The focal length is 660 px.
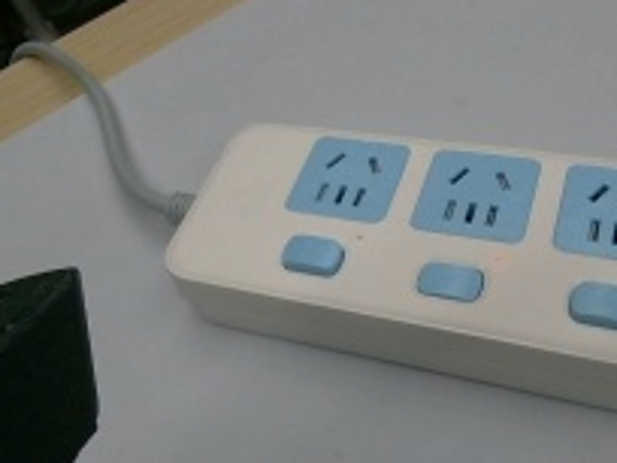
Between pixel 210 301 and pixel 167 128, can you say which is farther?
pixel 167 128

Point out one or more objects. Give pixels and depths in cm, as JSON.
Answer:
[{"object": "power strip", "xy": [464, 270], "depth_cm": 18.2}]

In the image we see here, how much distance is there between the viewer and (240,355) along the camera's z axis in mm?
216

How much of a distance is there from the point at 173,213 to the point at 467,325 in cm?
11.7

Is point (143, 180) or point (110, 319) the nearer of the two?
point (110, 319)

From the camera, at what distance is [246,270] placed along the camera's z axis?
7.94 inches

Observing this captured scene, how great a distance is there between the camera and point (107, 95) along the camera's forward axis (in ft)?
1.060

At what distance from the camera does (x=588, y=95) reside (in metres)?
0.255

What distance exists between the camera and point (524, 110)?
25.8cm

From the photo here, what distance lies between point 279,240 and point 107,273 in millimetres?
82

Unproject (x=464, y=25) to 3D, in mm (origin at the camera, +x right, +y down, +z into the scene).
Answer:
(71, -92, 299)

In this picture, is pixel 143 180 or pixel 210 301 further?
pixel 143 180

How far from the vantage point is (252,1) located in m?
0.348

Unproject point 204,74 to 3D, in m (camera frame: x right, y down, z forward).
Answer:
(-0.048, -0.073, 0.318)

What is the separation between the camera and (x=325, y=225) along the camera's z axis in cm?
20.5

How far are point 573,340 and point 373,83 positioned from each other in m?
0.161

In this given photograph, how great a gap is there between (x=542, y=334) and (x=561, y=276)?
0.73 inches

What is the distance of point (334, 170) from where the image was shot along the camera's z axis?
0.718ft
